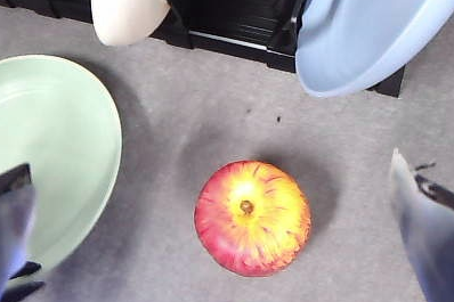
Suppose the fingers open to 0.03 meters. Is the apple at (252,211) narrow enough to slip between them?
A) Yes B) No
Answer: B) No
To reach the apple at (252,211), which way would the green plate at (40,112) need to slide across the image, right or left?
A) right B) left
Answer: A) right
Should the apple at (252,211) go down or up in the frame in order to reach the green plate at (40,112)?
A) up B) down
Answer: A) up
